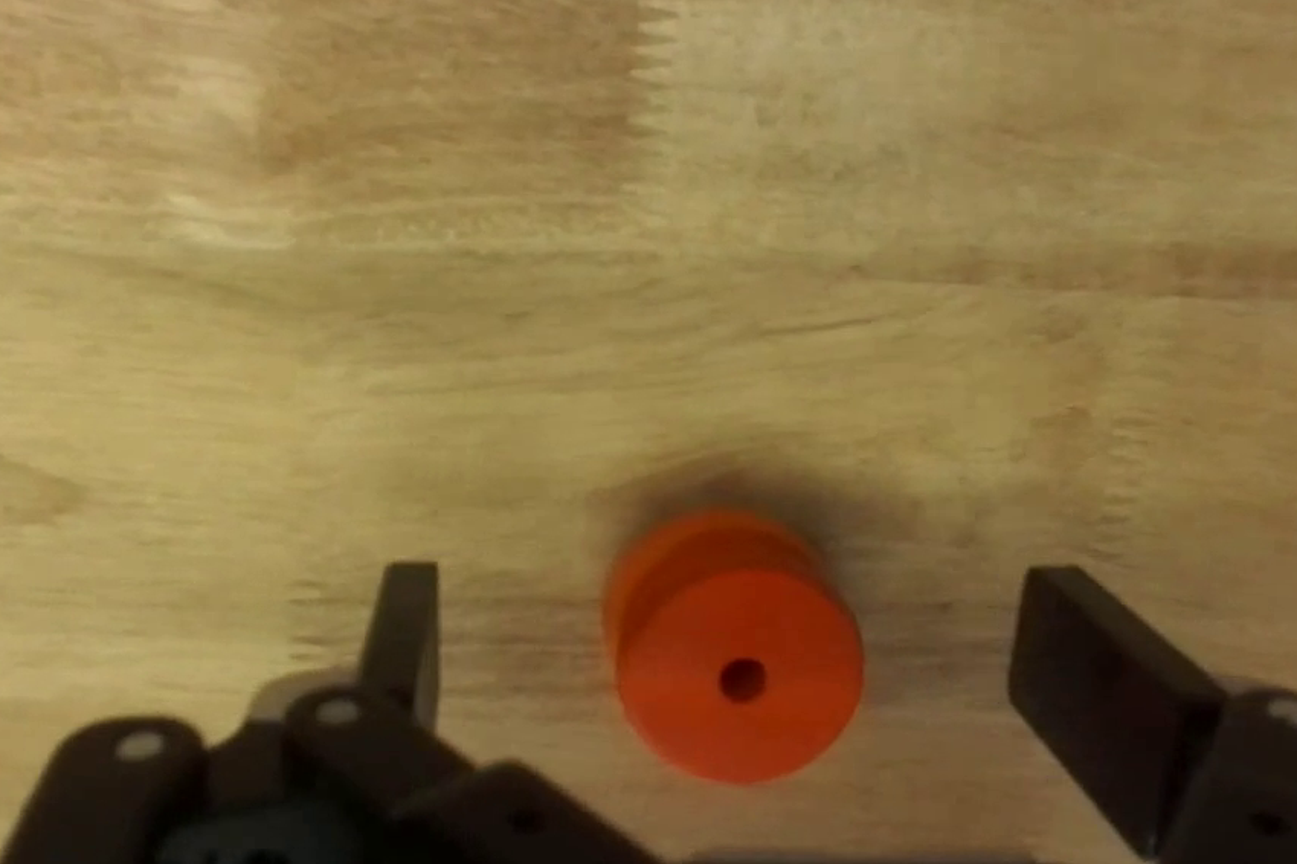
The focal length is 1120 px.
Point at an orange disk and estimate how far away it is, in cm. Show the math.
Pixel: (742, 730)
Opposite edges: (650, 528), (804, 767)
Size in pixels = √((804 − 650)² + (767 − 528)²) = 284 px
True size ≈ 4.2 cm
Distance from the camera = focal length × true size / size in pixels = 1120 × 4.2 / 284 = 16.6 cm
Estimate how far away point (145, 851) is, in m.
0.09
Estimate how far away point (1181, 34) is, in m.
0.16
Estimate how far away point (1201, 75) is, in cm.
16.1
